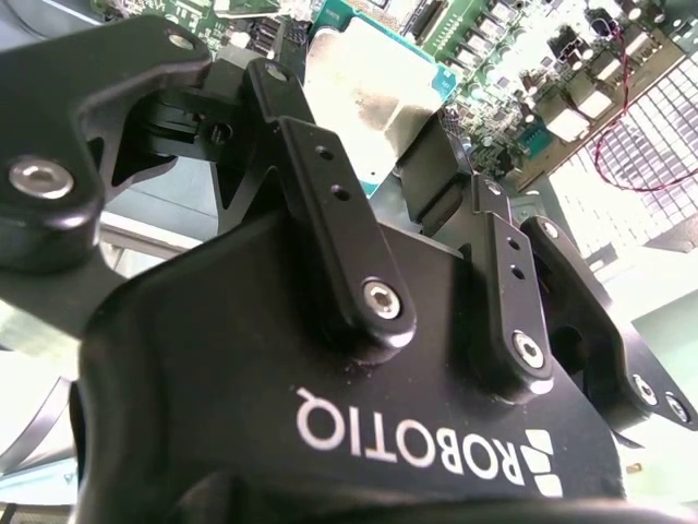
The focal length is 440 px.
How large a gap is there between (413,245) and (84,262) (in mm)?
66

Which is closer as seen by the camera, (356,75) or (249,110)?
(249,110)

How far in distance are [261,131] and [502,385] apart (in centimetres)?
7.7

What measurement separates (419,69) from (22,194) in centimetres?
13.2

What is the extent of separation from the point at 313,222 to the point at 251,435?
3.8 centimetres

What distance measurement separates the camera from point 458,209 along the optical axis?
0.136 m

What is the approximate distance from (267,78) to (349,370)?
83 millimetres

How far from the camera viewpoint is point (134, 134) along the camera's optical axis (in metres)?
0.111

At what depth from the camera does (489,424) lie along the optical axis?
7.5 cm

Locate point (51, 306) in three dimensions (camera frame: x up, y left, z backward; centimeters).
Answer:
(-0.7, 4.5, -6.5)

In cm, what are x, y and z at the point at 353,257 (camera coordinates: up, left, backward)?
(0.1, -0.1, -7.5)

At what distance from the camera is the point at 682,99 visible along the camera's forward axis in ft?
0.771

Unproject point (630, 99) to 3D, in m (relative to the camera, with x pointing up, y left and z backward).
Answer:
(0.099, -0.175, -0.262)

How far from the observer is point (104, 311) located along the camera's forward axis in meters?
0.064

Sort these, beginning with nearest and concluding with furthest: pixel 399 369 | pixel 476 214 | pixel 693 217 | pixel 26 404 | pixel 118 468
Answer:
1. pixel 118 468
2. pixel 399 369
3. pixel 476 214
4. pixel 693 217
5. pixel 26 404

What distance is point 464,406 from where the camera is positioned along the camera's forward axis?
0.075 metres

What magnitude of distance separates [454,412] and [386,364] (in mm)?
14

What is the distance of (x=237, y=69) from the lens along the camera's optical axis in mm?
123

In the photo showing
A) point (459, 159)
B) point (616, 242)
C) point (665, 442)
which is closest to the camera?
point (665, 442)

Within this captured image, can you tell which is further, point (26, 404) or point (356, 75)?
point (26, 404)

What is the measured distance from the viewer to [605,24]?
25.4 centimetres

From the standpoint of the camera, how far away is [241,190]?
114 millimetres

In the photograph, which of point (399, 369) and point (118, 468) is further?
point (399, 369)
